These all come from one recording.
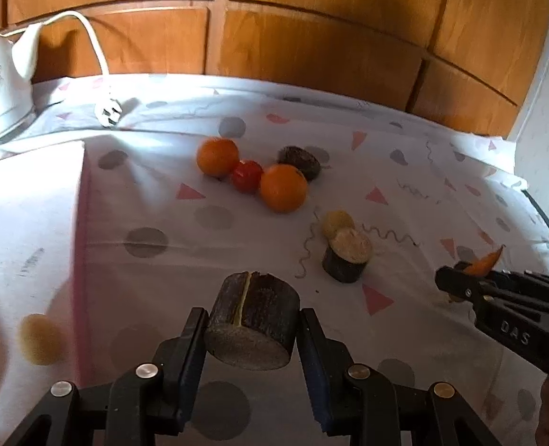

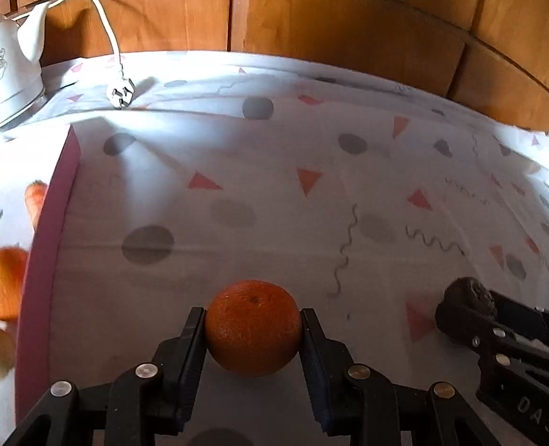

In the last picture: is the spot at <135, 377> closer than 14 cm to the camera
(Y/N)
Y.
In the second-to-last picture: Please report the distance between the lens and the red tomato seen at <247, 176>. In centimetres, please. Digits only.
24.0
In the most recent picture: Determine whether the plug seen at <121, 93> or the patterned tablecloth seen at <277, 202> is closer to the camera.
patterned tablecloth
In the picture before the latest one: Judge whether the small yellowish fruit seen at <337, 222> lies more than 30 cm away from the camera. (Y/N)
N.
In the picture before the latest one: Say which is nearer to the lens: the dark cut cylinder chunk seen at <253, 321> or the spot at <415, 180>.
dark cut cylinder chunk seen at <253, 321>
